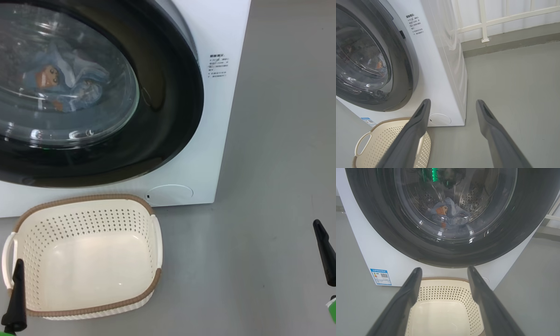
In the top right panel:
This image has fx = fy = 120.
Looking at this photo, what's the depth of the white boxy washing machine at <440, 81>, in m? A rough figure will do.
0.36 meters
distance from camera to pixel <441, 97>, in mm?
400 millimeters
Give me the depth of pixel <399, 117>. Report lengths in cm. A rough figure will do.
53 centimeters
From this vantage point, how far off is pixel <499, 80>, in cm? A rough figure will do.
66 centimeters
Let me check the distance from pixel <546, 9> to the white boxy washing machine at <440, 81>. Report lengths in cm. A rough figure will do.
105 centimeters
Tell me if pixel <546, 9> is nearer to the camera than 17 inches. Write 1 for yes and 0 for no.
0
